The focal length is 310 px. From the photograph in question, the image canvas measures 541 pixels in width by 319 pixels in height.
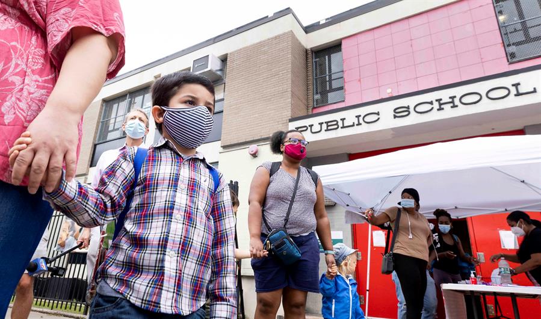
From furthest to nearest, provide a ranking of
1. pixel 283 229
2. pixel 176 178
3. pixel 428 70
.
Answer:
1. pixel 428 70
2. pixel 283 229
3. pixel 176 178

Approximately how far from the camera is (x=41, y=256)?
3617mm

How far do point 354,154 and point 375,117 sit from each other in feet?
5.09

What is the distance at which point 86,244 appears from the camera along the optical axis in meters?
3.02

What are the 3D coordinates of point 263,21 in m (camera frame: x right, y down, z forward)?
(-0.21, -4.38, 9.98)

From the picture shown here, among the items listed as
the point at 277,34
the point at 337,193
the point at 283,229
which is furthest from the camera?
the point at 277,34

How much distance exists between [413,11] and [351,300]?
783cm

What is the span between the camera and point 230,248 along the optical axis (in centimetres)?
149

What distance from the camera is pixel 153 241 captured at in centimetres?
122

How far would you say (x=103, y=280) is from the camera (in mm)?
1219

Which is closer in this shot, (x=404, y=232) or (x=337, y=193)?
(x=404, y=232)

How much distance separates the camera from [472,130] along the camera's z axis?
23.4ft

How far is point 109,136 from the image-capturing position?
13.1m

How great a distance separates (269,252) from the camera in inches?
105

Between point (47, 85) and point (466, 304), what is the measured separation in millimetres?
6737

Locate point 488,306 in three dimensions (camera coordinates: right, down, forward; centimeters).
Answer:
(425, 285, 612)

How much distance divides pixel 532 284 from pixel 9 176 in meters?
7.71

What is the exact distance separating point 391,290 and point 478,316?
3071mm

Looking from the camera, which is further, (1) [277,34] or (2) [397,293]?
(1) [277,34]

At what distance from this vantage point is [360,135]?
24.3 ft

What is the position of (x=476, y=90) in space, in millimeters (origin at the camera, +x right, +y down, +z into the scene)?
(4102, -1373, 6273)

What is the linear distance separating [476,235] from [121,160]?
24.8 feet

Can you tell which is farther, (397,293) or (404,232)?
(397,293)
